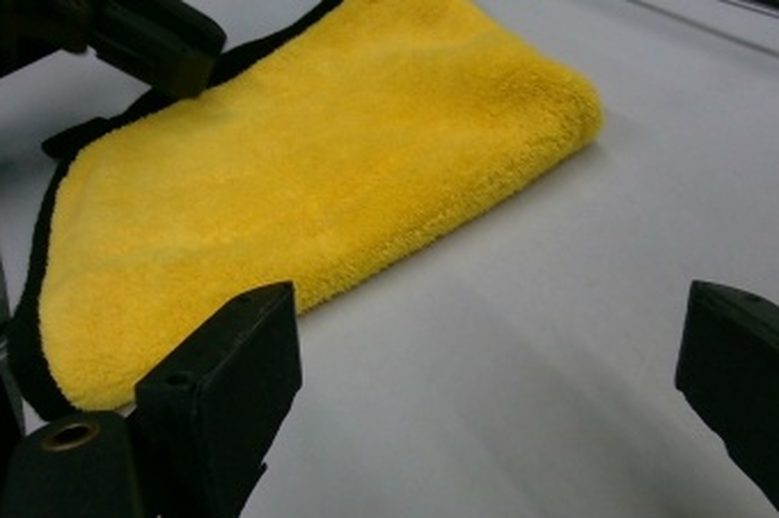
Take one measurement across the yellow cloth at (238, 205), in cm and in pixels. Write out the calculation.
True size ≈ 20.0 cm
Edge pixels: (43, 315), (526, 44)
Apparent size = √((526 − 43)² + (315 − 44)²) = 554 px
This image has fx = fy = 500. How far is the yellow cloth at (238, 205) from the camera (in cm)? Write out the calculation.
Depth = focal length × true size / apparent size = 500 × 20.0 / 554 = 18.1 cm
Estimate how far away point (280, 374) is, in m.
0.09
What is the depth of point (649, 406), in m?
0.13
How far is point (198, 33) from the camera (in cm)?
21.7
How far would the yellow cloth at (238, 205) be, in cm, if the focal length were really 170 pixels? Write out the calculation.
Depth = focal length × true size / apparent size = 170 × 20.0 / 554 = 6.1 cm
